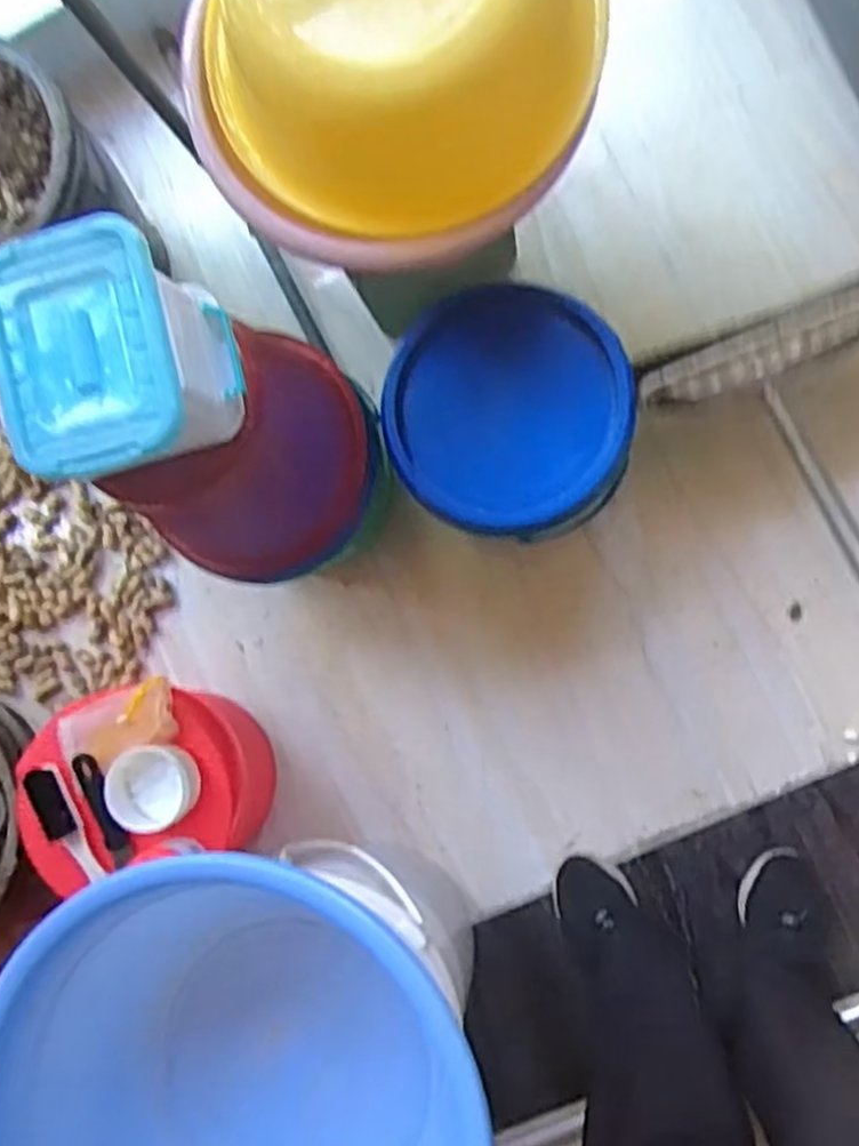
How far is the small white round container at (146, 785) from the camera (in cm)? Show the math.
Opposite edges: (103, 789), (201, 789)
Real size ≈ 10.4 cm
Size in pixels = 201 − 103 = 98 px
Focal length ≈ 900 px
Distance = focal length × real size / size in pixels = 900 × 10.4 / 98 = 95.5 cm
